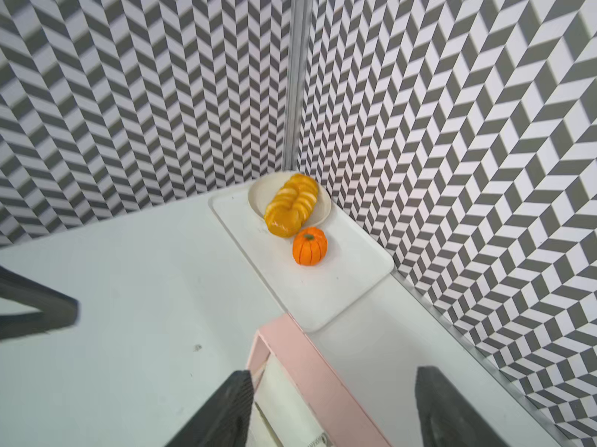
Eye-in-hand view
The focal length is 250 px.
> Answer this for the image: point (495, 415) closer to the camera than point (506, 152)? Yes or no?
no
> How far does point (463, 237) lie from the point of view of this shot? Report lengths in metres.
0.389 metres
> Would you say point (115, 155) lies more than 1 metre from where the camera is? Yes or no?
no
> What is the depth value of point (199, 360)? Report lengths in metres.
0.368 metres
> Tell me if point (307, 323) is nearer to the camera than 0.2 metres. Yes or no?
no
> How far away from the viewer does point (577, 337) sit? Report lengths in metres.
0.306 metres
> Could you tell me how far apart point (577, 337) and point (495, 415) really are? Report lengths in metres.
0.166 metres
